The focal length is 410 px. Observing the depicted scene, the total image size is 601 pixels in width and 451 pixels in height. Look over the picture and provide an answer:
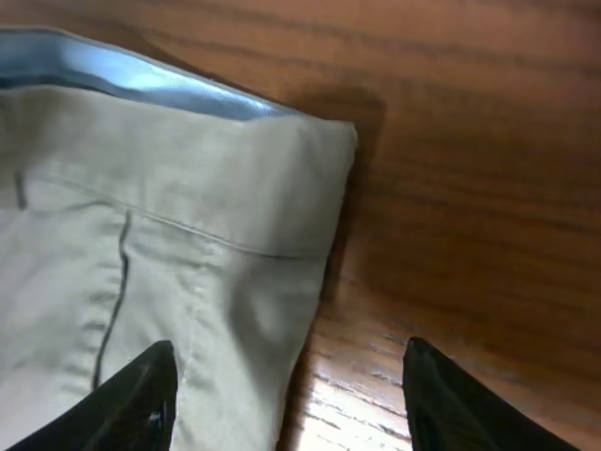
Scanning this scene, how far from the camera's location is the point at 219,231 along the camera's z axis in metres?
0.14

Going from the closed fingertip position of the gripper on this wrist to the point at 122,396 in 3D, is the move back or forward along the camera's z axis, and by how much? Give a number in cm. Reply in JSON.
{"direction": "back", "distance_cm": 2.9}

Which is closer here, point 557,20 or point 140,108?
point 557,20

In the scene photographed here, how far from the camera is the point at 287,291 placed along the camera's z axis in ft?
0.42

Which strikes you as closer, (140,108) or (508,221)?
(508,221)

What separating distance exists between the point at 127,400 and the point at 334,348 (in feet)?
0.22

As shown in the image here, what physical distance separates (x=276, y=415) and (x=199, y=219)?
0.223 ft

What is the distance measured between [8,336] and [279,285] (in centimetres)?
13.7

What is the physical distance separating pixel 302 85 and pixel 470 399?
0.315 feet

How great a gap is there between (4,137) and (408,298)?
18.3 centimetres

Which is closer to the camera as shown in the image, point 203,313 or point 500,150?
point 500,150

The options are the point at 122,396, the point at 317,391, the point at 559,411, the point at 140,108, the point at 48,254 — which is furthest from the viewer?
the point at 48,254

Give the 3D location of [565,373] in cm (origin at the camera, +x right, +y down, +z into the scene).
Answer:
(6.4, 3.6, 10.0)

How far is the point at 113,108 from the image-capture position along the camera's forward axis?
0.493ft

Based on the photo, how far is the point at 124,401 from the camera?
2.58 inches

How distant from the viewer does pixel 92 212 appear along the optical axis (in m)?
0.16

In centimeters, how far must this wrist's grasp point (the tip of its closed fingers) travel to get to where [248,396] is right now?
4.4

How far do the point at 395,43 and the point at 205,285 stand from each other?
0.315 ft

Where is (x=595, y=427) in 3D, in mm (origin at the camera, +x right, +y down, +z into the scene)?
(70, 48, 98)

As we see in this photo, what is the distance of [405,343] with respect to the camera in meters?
0.11

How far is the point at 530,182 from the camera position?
0.10 metres

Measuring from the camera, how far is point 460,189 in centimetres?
10.9

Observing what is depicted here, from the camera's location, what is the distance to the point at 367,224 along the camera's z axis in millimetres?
117

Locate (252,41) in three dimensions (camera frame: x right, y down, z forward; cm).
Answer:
(-1.6, -6.0, 13.1)

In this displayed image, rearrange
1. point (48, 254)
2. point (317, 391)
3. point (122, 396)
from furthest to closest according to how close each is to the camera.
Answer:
point (48, 254), point (317, 391), point (122, 396)

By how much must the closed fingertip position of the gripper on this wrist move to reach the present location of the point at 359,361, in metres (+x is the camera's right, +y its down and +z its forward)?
(0.020, 0.005, 0.022)

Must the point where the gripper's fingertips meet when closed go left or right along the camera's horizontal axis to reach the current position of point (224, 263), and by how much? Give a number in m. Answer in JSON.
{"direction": "left", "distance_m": 0.022}
